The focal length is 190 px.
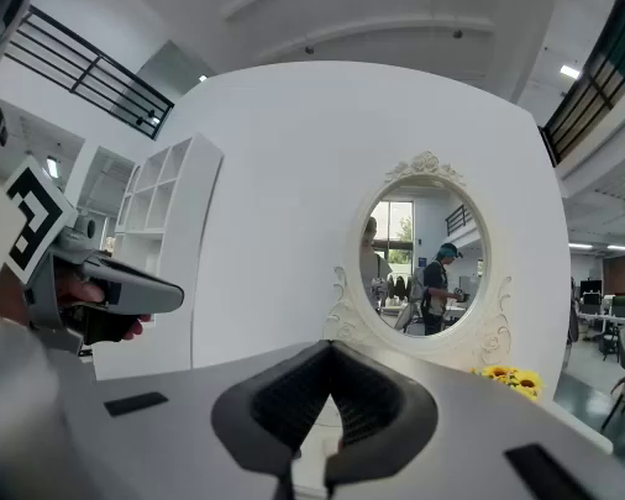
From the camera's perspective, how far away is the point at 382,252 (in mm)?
640

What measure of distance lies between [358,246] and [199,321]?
1.01 m

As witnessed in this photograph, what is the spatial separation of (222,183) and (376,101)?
1.00 metres

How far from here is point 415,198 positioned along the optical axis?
623mm

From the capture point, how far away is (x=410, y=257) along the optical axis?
60.7 cm

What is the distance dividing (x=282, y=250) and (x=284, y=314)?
28.3 cm

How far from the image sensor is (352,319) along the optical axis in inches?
23.39

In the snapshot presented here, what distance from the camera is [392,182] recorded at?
610mm

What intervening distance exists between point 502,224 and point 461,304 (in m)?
0.32

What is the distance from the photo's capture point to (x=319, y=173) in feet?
2.73

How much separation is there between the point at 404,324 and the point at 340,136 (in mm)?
876

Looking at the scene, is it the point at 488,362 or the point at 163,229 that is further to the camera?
the point at 163,229

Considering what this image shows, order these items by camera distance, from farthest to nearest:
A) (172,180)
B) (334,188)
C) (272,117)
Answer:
1. (272,117)
2. (172,180)
3. (334,188)

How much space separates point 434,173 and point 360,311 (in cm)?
55.8

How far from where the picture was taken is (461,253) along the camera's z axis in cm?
54.1

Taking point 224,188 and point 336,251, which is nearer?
point 336,251

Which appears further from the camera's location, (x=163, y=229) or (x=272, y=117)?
(x=272, y=117)

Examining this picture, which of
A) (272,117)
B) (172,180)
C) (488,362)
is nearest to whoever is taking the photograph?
(488,362)

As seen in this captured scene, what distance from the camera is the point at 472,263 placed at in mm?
517

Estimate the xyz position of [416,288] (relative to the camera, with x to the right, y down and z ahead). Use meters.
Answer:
(0.361, 0.135, 0.582)

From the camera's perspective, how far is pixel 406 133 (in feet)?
2.26

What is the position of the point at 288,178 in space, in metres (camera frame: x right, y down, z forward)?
(-0.124, -0.357, 0.900)

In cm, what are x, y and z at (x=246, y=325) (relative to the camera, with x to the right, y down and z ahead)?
(-32.4, 36.2, 85.7)
